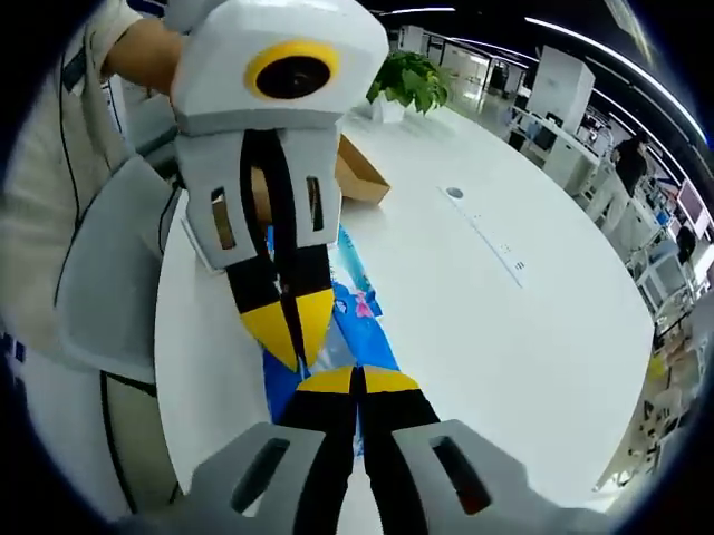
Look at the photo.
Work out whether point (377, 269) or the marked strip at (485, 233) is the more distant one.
the marked strip at (485, 233)

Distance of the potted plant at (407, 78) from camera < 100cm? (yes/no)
yes

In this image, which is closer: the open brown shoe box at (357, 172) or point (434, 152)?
the open brown shoe box at (357, 172)

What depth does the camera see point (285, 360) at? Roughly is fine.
11cm

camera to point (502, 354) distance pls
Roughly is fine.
25cm

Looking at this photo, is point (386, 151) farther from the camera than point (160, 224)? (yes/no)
yes

